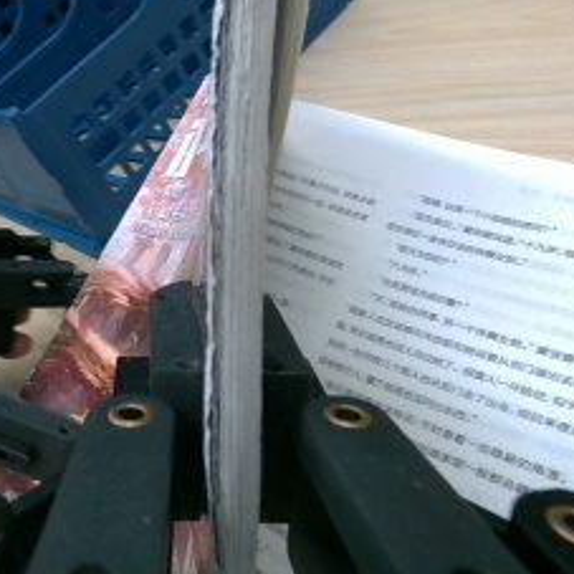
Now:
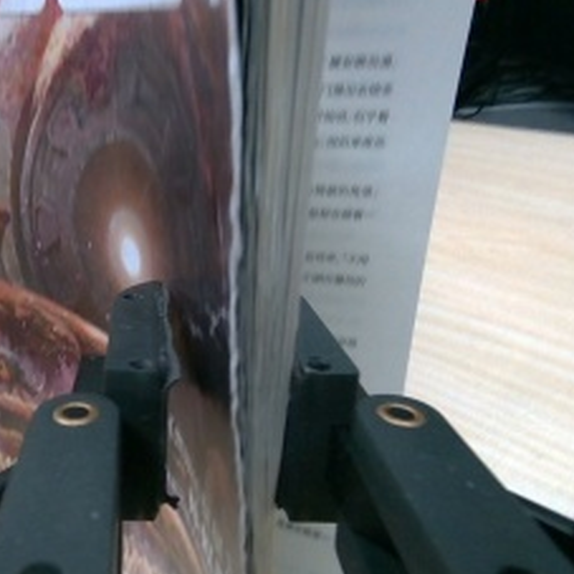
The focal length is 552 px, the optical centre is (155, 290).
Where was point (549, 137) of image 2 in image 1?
out of view
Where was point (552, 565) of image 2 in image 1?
on the gripper
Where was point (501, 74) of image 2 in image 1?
out of view
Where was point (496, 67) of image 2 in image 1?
out of view
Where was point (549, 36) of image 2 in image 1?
out of view
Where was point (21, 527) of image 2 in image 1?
on the gripper
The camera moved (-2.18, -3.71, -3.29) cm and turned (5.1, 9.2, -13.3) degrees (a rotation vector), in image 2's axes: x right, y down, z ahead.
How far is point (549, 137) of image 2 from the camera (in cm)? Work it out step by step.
In image 1: out of view, so can't triangulate
Estimated depth ~ 42.3 cm
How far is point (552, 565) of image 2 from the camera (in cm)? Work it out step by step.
In image 1: it moves with the camera, so can't triangulate
Estimated depth ~ 4.5 cm
